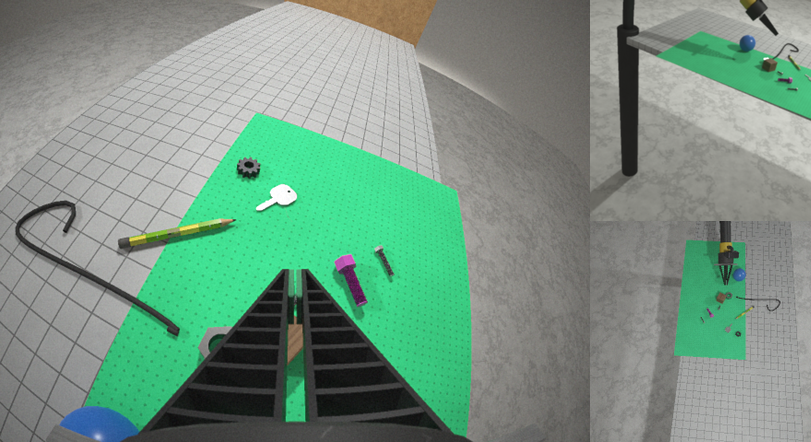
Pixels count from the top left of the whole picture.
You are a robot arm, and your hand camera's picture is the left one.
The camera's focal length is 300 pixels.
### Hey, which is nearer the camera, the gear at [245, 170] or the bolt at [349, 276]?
The bolt.

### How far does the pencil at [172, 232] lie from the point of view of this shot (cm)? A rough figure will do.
Approximately 27 cm.

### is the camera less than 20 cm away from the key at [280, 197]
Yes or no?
No.

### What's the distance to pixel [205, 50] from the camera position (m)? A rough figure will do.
Approximately 0.54 m.

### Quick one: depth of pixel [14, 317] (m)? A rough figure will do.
Approximately 0.18 m.

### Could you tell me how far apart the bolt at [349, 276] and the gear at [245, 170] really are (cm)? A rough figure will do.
Approximately 17 cm.

